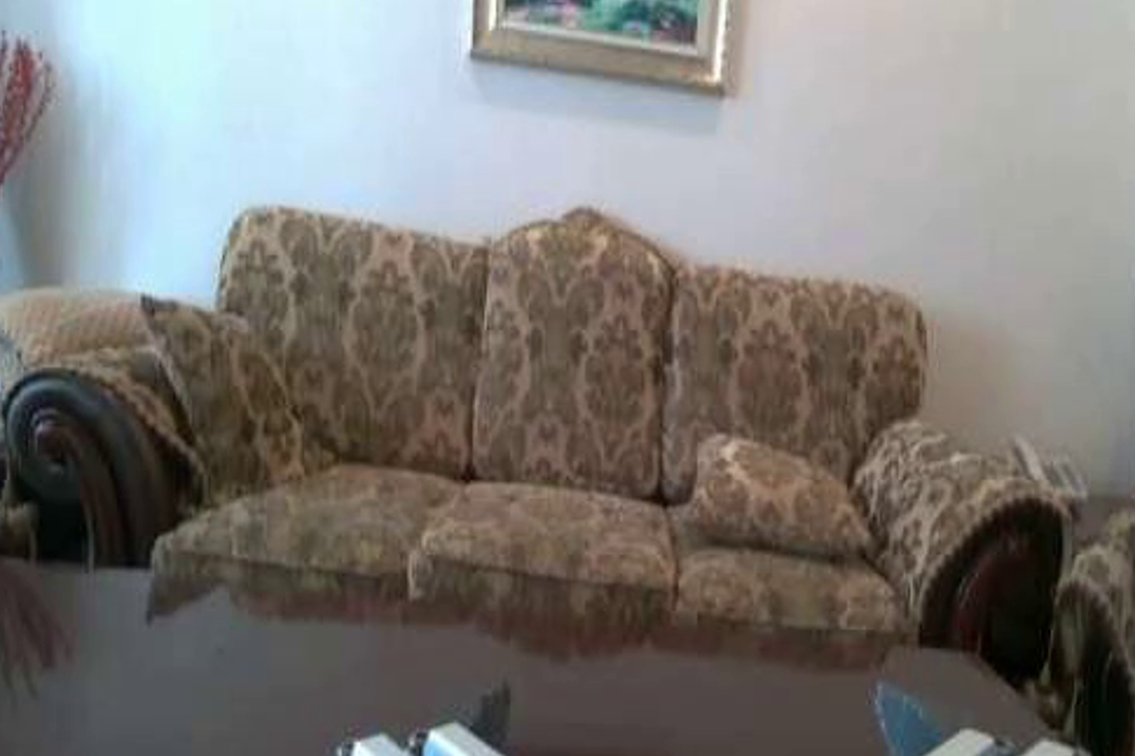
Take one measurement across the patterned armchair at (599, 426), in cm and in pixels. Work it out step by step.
Physical size ≈ 213.3 cm
Endpoints: (23, 381), (994, 458)
Apparent size = sqrt((994 - 23)^2 + (458 - 381)^2) = 974 px
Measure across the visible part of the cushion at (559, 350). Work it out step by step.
Physical size ≈ 50.7 cm
Endpoints: (486, 346), (661, 357)
Apparent size = sqrt((661 - 486)^2 + (357 - 346)^2) = 175 px
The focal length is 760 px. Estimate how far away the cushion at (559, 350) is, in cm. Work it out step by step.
Distance = focal length * physical size / apparent size = 760 * 50.7 / 175 = 220.2 cm
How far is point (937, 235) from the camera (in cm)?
249.2
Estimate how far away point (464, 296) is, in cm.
220.5
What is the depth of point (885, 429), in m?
2.209
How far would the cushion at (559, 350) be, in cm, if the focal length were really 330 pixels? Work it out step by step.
Distance = focal length * physical size / apparent size = 330 * 50.7 / 175 = 95.6 cm
